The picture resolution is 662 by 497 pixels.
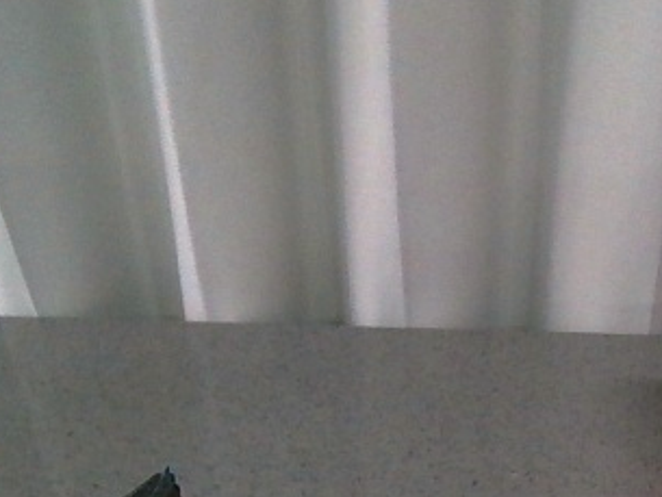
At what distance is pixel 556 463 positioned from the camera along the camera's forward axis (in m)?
0.541

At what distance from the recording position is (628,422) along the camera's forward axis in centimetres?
57.3

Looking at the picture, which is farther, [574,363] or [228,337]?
[228,337]

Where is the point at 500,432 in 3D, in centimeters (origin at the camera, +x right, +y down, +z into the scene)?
(11.6, 12.6, 57.6)

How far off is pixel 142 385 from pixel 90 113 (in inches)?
8.57

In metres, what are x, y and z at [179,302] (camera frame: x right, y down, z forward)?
(-0.126, 0.047, 0.754)

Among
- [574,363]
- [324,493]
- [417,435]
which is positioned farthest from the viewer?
[574,363]

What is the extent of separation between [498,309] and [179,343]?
0.264 metres

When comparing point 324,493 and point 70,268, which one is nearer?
point 324,493

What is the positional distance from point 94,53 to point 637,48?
0.404 m

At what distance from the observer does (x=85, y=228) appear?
0.750 meters

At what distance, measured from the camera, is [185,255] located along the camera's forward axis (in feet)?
2.340

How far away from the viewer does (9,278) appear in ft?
2.466

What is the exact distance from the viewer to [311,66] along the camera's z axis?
26.45 inches

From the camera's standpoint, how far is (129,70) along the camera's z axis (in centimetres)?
69.1

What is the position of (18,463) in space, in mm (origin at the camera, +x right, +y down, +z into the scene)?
(-202, 141, 588)

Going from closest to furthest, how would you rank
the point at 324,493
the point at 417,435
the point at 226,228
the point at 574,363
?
1. the point at 324,493
2. the point at 417,435
3. the point at 574,363
4. the point at 226,228

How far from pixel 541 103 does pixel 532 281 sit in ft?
0.502

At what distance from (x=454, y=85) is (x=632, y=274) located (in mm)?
203

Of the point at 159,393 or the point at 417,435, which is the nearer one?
the point at 417,435

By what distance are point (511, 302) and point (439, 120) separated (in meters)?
0.183

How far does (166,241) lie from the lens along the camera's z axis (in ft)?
2.415

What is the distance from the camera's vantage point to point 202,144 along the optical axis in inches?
26.37
